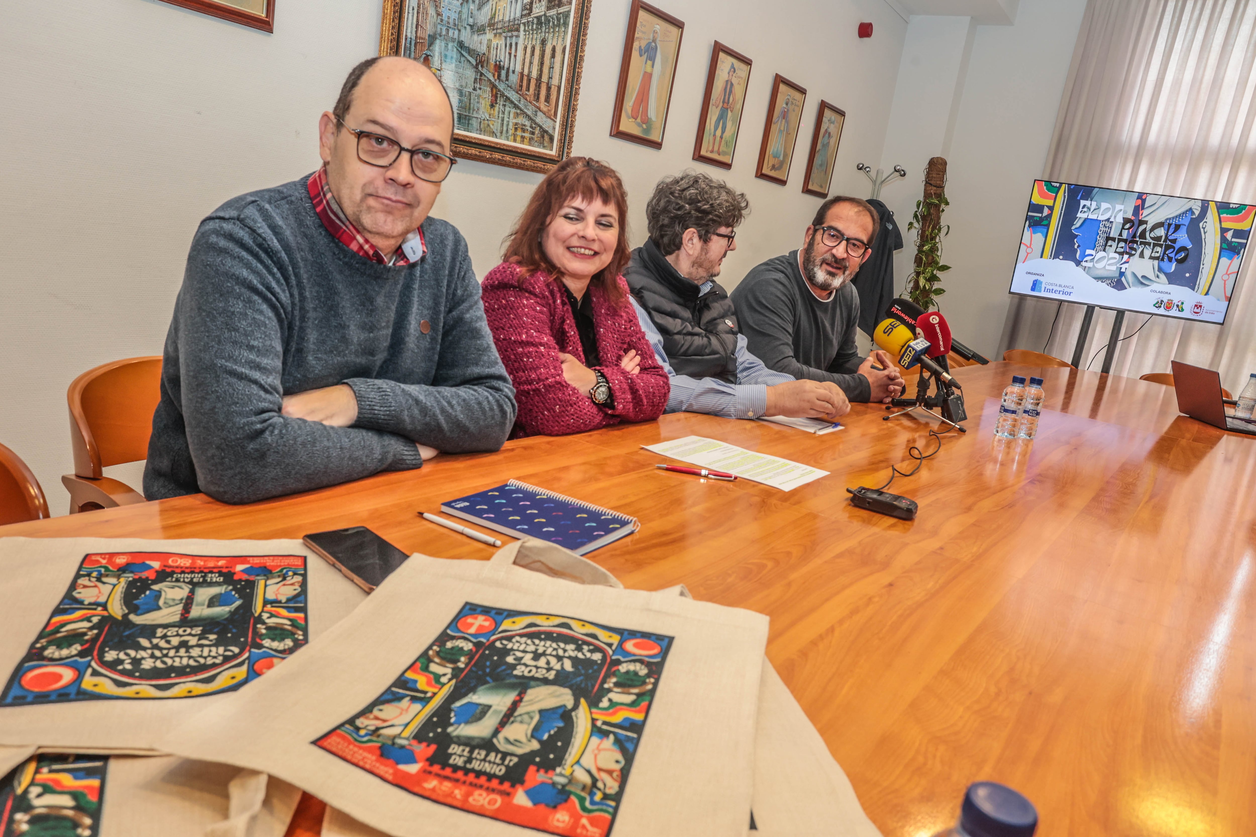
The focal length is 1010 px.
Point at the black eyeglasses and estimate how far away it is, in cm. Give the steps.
Location: (393, 151)
Edges: (335, 119), (449, 172)
Apparent size = sqrt((449 - 335)**2 + (172 - 119)**2) = 126 px
True size ~ 15.5 cm
Depth = focal length * true size / apparent size = 1010 * 15.5 / 126 = 124.2 cm
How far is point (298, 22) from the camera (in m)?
1.97
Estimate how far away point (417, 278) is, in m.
1.33
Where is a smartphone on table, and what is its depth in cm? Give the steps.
Location: (357, 554)
Edges: (303, 537), (396, 567)
Apparent size = sqrt((396 - 303)**2 + (567 - 537)**2) = 98 px
True size ~ 8.7 cm
Depth = focal length * true size / apparent size = 1010 * 8.7 / 98 = 89.7 cm
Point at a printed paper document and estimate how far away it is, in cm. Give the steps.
Location: (739, 462)
Edges: (643, 444), (827, 476)
Apparent size = sqrt((827 - 643)**2 + (476 - 444)**2) = 187 px
True size ~ 25.7 cm
Depth = focal length * true size / apparent size = 1010 * 25.7 / 187 = 138.8 cm
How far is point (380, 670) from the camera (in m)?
0.73
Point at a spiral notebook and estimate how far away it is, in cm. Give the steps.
Location: (541, 517)
Edges: (443, 502), (639, 527)
Apparent size = sqrt((639 - 443)**2 + (527 - 502)**2) = 198 px
True size ~ 20.8 cm
Depth = focal length * true size / apparent size = 1010 * 20.8 / 198 = 106.1 cm
